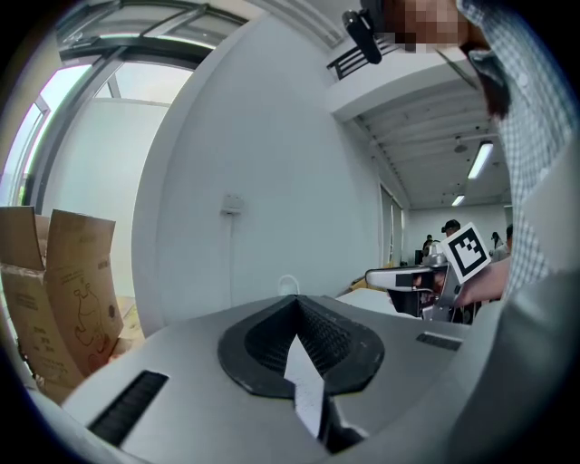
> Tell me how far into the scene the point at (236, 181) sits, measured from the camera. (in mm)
565 mm.
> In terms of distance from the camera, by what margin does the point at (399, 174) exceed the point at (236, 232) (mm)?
1994 mm.
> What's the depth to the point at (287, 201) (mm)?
739 mm.
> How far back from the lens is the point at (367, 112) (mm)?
1250 mm.
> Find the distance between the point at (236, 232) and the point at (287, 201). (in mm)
326 mm.
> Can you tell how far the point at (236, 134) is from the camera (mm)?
556 mm.
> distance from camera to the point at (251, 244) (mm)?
602 mm.
